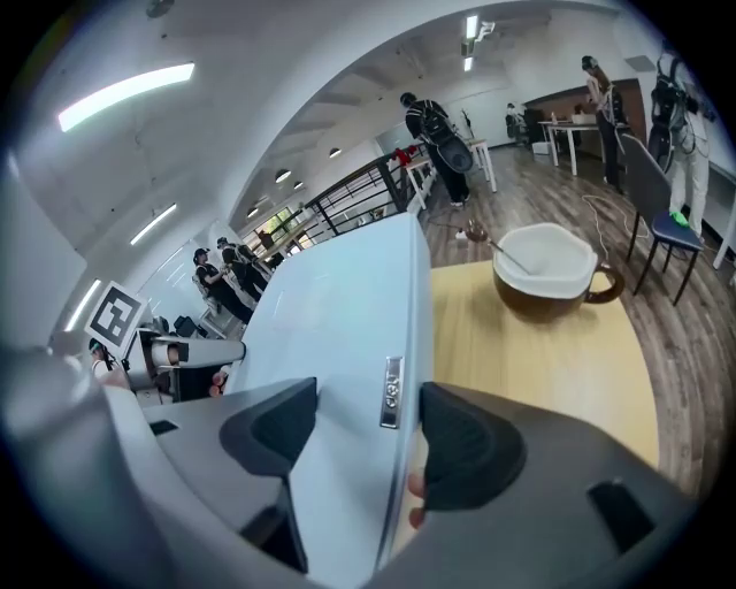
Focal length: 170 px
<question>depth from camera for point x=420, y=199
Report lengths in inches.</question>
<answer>Roughly 101 in</answer>
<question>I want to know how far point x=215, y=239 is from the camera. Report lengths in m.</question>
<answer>Roughly 3.94 m</answer>
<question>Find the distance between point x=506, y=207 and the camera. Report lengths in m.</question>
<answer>Roughly 1.59 m</answer>
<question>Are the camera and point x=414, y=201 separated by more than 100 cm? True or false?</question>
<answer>True</answer>
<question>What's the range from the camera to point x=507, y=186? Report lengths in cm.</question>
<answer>Roughly 193 cm</answer>
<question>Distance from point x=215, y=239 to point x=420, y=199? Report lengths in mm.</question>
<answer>Roughly 5493 mm</answer>
